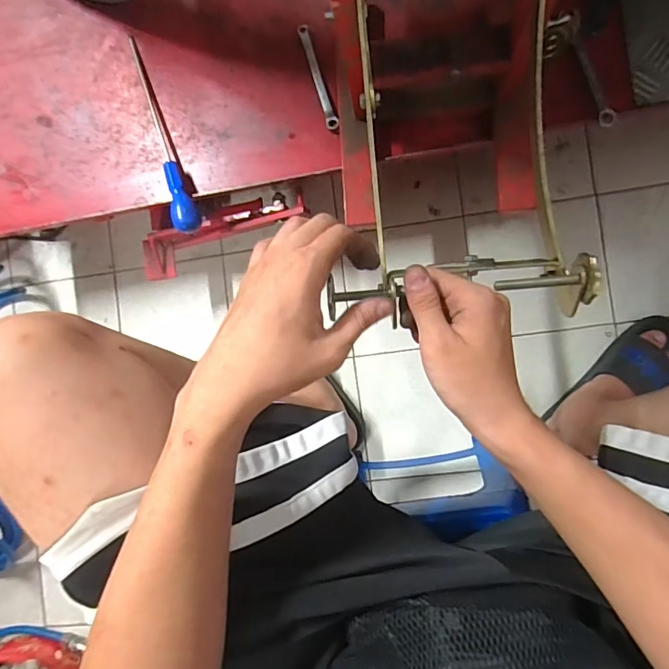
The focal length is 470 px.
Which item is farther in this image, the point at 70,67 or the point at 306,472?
the point at 70,67

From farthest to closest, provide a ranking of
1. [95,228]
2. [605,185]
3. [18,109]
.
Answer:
[95,228], [605,185], [18,109]

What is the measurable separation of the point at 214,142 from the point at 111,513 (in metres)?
0.47

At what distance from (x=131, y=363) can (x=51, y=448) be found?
0.252 feet

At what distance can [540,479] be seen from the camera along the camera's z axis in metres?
0.29

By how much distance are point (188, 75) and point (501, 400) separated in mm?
569

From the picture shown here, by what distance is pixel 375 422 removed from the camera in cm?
75.2

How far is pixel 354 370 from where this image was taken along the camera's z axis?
758 mm

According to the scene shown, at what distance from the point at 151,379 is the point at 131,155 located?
0.40 metres

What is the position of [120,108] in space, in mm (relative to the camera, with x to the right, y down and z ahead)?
(-279, -295, 608)

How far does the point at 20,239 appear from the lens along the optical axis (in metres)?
0.81

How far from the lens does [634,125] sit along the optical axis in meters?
0.69

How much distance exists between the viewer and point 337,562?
35.1 centimetres

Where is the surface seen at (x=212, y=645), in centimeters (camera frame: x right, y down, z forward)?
(-7.8, 19.7, 29.6)

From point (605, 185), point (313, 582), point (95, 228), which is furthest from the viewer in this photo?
point (95, 228)

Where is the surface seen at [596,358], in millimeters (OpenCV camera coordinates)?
(394, 36, 703)

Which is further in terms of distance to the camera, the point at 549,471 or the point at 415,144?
the point at 415,144

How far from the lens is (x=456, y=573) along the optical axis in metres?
0.34

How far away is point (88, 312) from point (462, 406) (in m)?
0.72

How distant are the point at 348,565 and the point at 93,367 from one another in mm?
234

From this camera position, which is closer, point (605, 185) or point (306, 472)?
point (306, 472)

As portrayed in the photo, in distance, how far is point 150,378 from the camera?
345 millimetres

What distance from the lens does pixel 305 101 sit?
0.58 meters
